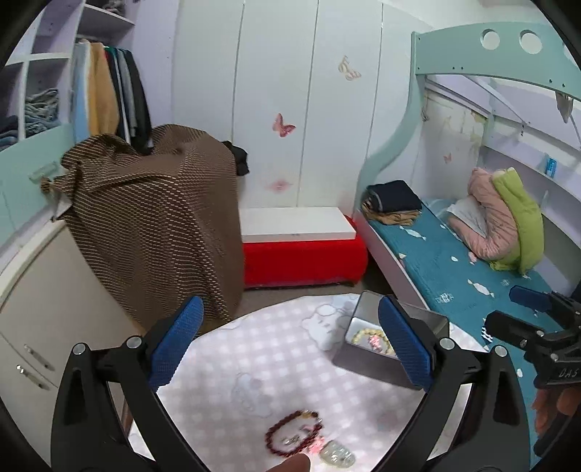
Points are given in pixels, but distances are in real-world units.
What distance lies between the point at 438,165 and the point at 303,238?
1170 millimetres

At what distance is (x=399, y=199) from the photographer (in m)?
1.16

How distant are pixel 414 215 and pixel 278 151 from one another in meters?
0.89

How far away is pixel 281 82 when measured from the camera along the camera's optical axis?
985 mm

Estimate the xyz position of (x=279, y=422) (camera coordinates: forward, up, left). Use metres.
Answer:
(0.189, -0.220, 0.014)

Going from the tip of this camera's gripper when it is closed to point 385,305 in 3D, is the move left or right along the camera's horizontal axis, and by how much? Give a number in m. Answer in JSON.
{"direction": "right", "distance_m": 0.049}

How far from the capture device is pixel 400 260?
94.8 cm

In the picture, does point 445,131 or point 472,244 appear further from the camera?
point 445,131

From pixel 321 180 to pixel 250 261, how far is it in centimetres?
64.2

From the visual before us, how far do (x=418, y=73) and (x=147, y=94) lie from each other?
154.2cm

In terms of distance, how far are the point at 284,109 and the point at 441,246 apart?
3.722ft

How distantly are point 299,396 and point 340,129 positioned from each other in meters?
1.26

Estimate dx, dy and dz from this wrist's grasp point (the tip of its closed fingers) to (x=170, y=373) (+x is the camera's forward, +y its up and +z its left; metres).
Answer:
(-0.064, -0.021, 0.048)

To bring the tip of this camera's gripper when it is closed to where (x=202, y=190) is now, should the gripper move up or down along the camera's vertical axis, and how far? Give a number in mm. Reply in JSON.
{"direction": "up", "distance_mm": 158}

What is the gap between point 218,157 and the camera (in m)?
0.74

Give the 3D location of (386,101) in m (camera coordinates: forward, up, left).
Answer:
(1.080, 0.791, -0.575)

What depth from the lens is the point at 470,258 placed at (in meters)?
0.94

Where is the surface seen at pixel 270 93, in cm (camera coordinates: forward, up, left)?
(101.2, 74.2, 10.6)

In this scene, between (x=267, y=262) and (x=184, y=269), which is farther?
(x=267, y=262)

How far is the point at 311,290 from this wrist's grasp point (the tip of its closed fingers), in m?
1.23

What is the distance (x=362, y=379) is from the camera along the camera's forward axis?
9.55 inches

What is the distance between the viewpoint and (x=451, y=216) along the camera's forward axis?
116.1 cm

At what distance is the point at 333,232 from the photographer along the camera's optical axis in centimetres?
115.9

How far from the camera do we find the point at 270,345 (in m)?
0.29

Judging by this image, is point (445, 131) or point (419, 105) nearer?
point (419, 105)

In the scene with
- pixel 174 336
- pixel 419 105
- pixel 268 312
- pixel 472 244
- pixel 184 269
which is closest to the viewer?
pixel 174 336

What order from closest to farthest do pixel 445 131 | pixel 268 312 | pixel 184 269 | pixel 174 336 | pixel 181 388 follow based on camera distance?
pixel 174 336 → pixel 181 388 → pixel 268 312 → pixel 184 269 → pixel 445 131
